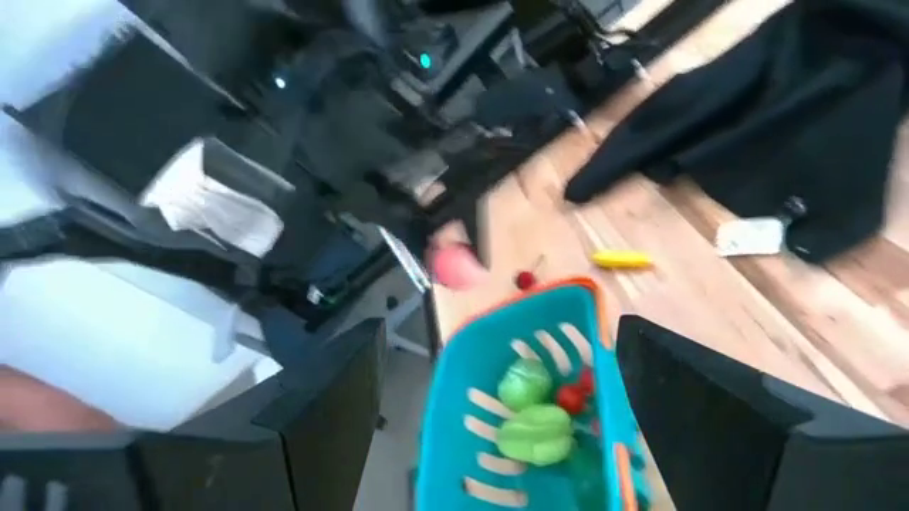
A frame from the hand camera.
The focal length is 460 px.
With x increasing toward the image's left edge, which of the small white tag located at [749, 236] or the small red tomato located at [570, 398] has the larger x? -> the small red tomato
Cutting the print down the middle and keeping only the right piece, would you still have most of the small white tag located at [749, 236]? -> yes
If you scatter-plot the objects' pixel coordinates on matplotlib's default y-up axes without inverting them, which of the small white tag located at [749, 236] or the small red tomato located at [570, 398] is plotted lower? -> the small white tag
